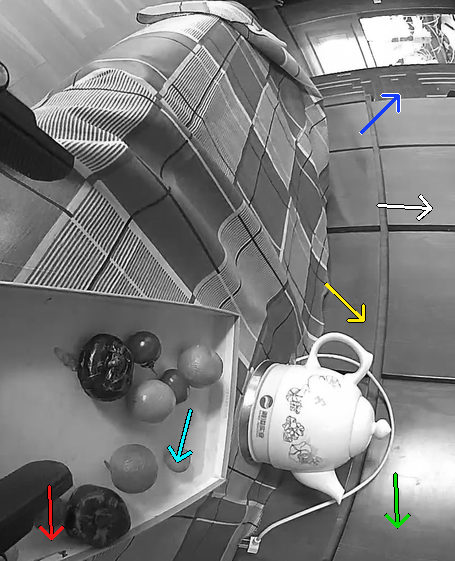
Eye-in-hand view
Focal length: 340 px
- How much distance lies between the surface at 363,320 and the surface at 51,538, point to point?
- Around 661 millimetres.
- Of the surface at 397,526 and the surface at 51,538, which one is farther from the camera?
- The surface at 397,526.
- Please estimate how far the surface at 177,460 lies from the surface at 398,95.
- Around 2467 millimetres.
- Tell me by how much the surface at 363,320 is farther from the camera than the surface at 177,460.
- Around 395 millimetres.
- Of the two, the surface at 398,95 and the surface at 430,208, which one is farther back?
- The surface at 398,95.
